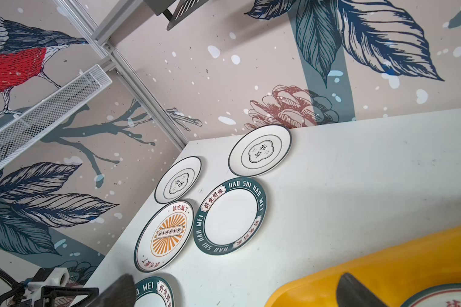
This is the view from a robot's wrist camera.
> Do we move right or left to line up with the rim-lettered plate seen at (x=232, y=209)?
left
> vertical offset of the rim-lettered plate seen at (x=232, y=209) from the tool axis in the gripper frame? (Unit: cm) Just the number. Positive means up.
-19.8
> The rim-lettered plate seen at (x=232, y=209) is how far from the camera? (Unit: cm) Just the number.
46.2
